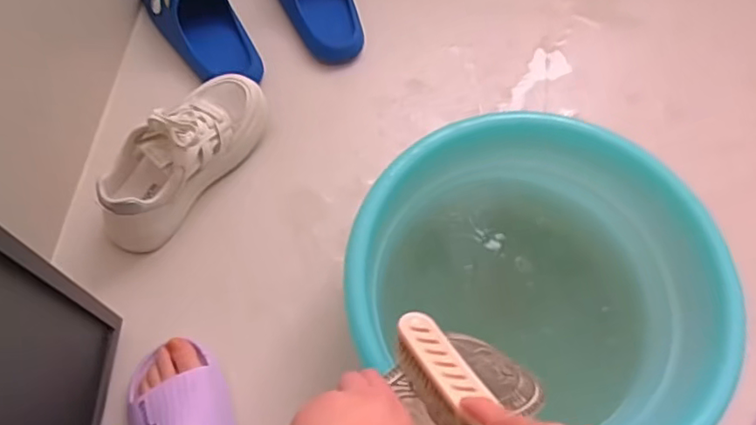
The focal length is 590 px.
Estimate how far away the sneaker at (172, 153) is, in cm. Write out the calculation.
Edge pixels: (251, 80), (105, 235)
Physical size across the line of sight ~ 25.1 cm
Size in pixels = sqrt((251 - 105)**2 + (235 - 80)**2) = 213 px
Distance from the camera = focal length * physical size / size in pixels = 590 * 25.1 / 213 = 69.5 cm
